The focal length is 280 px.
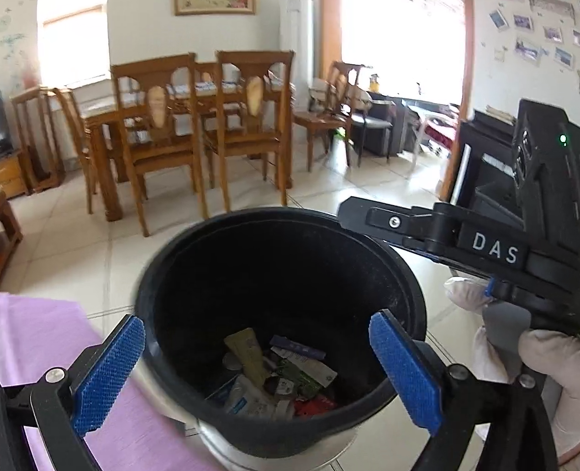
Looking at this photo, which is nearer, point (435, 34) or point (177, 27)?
point (177, 27)

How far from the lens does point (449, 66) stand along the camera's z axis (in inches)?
135.38

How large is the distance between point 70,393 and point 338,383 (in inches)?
16.89

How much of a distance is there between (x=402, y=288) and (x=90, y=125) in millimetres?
1770

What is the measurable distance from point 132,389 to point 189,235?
0.190m

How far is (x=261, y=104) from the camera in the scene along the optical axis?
4.969ft

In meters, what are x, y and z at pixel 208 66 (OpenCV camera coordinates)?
(-0.842, -1.878, 2.625)

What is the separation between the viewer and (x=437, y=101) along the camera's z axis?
11.008 ft

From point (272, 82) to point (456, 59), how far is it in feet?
12.539

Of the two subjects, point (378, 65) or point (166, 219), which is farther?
point (378, 65)

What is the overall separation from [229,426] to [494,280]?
215mm

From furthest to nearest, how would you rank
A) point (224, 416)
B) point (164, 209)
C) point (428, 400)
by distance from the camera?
point (164, 209) > point (224, 416) > point (428, 400)

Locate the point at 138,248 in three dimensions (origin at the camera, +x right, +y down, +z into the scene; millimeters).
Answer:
(-869, 72, 1460)

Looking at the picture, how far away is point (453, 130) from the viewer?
2434 millimetres

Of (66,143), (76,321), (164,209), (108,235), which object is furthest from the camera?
(66,143)

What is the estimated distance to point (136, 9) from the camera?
2040 millimetres

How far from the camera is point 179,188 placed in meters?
2.093

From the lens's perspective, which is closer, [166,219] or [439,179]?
[166,219]

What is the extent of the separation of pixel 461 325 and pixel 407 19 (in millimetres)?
4730

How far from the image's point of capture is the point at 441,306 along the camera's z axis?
3.928 ft

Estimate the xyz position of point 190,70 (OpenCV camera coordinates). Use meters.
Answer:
(-0.469, -0.825, 1.166)

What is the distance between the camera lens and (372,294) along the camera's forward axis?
347mm

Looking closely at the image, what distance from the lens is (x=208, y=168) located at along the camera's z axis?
231.5 cm
